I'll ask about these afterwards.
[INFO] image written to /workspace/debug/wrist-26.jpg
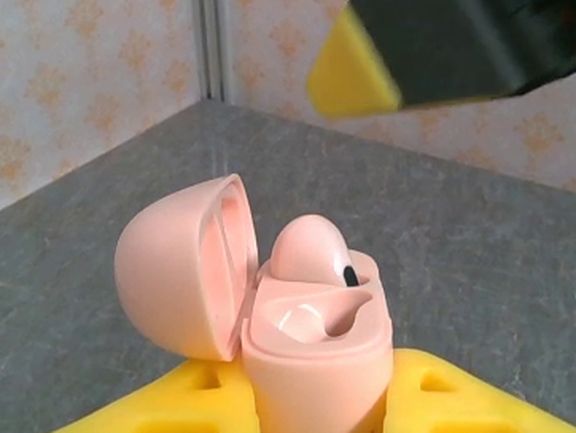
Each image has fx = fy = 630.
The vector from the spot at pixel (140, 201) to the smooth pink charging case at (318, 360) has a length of 25.0 inches.
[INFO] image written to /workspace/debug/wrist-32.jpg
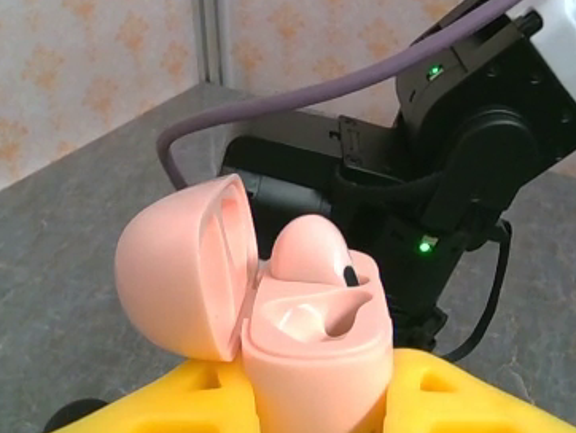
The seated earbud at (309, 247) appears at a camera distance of 3.9 inches.
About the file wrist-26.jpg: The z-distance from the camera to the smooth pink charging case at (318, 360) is 3.2 inches.
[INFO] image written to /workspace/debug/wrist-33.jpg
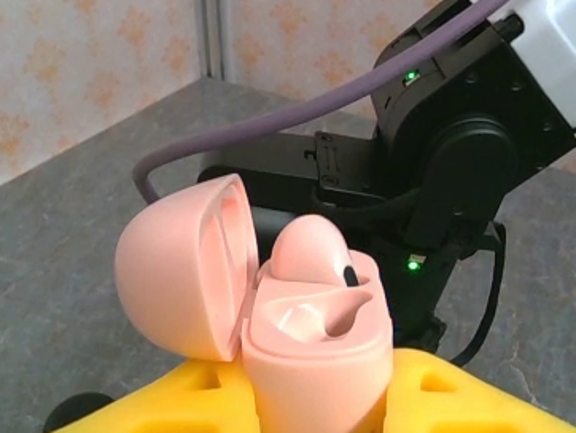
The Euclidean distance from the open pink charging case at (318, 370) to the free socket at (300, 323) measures 0.4 inches.
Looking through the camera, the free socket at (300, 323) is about 3.4 inches away.
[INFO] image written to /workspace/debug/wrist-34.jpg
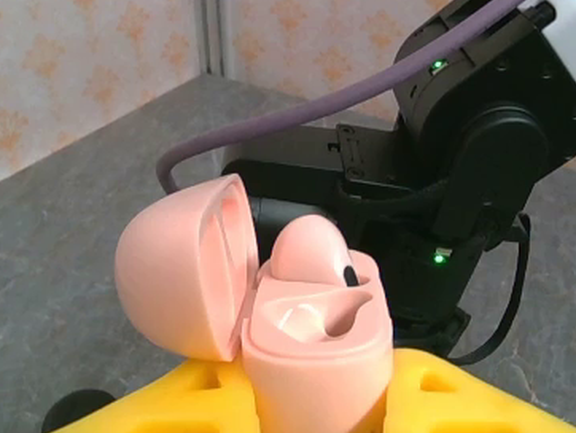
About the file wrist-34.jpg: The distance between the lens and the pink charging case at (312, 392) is 3.0 inches.
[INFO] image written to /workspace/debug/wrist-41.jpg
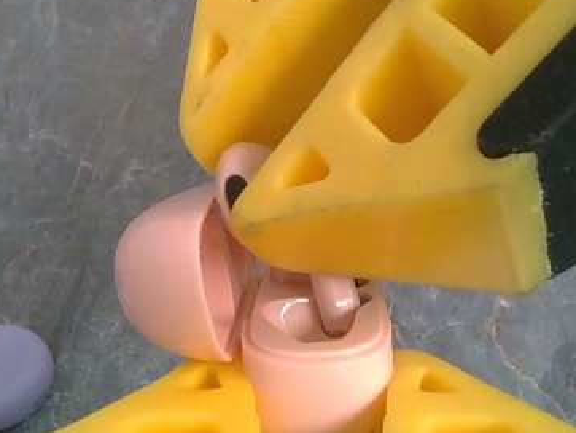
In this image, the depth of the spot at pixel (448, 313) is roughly 15.1 inches.
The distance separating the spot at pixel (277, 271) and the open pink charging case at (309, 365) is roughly 0.6 inches.
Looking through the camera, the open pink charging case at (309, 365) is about 3.0 inches away.
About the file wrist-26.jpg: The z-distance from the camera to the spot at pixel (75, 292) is 22.5 inches.
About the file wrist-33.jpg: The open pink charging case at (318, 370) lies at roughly 3.0 inches from the camera.
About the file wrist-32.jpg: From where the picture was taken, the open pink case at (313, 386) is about 3.0 inches away.
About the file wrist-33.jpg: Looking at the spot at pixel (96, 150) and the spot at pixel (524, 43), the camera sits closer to the spot at pixel (524, 43).
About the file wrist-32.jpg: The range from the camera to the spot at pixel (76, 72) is 29.8 inches.
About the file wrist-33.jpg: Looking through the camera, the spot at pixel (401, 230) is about 10.0 inches away.
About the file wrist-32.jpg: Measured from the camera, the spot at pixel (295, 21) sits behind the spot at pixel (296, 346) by 30.2 inches.
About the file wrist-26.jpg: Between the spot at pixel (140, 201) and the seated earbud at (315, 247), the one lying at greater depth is the spot at pixel (140, 201).
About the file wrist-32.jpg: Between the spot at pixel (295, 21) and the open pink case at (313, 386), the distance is 32.4 inches.
